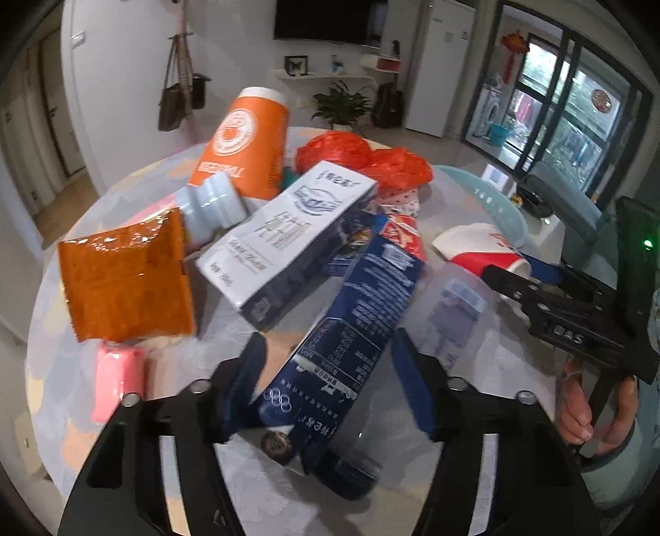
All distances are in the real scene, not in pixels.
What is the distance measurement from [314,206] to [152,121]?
1.600 meters

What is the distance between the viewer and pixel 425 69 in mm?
1763

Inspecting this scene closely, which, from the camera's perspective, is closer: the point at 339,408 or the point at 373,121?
the point at 339,408

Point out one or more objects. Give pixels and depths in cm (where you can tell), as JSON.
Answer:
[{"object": "orange wrapper", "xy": [123, 284], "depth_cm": 11.3}, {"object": "dark blue milk carton", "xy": [351, 330], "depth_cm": 12.3}, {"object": "white-and-blue carton", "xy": [285, 230], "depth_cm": 15.3}, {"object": "orange cup", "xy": [243, 144], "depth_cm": 17.0}, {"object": "round table", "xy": [54, 330]}]

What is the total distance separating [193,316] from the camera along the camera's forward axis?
0.468 ft

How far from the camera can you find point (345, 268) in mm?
175

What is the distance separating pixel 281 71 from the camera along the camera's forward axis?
133.5 centimetres

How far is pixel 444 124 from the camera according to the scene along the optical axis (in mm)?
2218

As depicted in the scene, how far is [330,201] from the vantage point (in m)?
0.165

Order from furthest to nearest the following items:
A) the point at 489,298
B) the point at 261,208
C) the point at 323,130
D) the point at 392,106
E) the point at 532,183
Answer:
the point at 392,106
the point at 532,183
the point at 323,130
the point at 489,298
the point at 261,208

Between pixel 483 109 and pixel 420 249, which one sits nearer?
pixel 420 249

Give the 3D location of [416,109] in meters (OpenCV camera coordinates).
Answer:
(0.913, -1.726, 2.146)

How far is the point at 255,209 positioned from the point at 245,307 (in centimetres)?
7.1

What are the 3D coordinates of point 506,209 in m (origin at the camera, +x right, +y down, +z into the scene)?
(0.421, -0.152, 0.486)

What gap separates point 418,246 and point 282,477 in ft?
0.620

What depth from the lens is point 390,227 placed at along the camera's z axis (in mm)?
199

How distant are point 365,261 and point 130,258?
0.139 metres

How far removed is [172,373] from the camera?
0.131m
